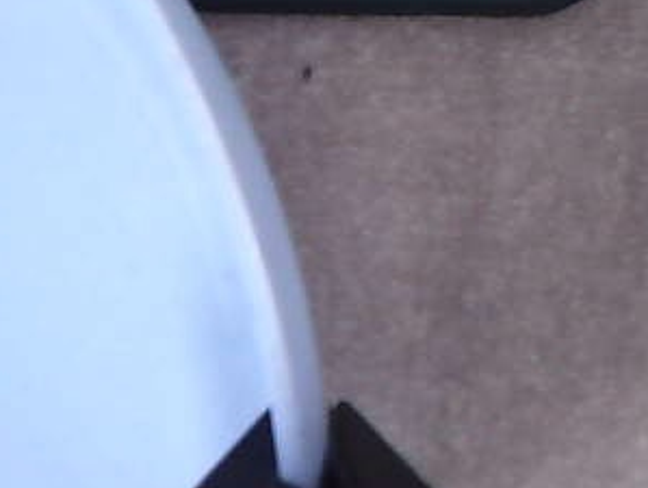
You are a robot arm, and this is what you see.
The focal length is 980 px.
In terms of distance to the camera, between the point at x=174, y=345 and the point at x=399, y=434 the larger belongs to the point at x=399, y=434.
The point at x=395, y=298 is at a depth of 10.4 in.
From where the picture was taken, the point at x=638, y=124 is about 10.0 in away.
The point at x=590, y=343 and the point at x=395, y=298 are 2.0 in apart.
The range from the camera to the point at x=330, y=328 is 10.6 in.
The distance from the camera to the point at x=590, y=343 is 9.7 in.
